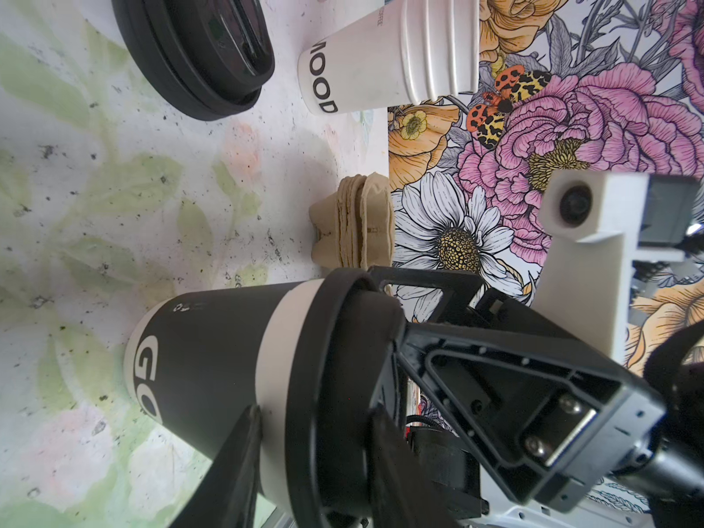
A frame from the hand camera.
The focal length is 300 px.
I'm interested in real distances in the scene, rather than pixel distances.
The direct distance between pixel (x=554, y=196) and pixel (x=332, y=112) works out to 22.4 centimeters.
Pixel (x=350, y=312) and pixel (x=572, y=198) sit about 13.6 centimeters from each other.
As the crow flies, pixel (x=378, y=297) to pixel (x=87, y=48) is 16.6 centimeters.
